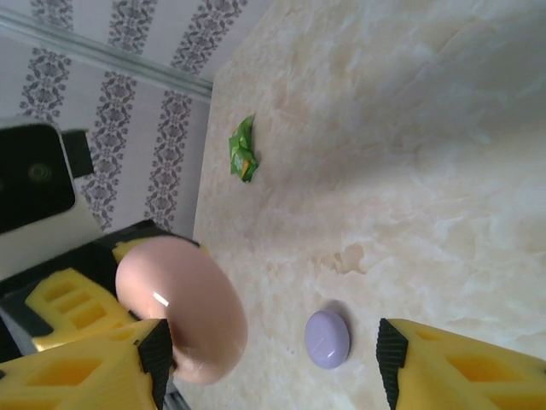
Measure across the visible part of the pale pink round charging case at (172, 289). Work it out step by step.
Physical size ≈ 4.6 cm
Opposite edges: (139, 244), (232, 368)
Apparent size = √((232 − 139)² + (368 − 244)²) = 155 px
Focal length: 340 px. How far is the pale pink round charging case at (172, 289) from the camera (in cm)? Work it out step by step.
Depth = focal length × physical size ÷ apparent size = 340 × 4.6 ÷ 155 = 10.1 cm
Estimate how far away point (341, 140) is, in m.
0.344
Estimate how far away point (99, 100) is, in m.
0.740
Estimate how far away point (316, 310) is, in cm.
33.5
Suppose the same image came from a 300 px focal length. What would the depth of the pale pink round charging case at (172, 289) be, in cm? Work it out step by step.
Depth = focal length × physical size ÷ apparent size = 300 × 4.6 ÷ 155 = 8.9 cm
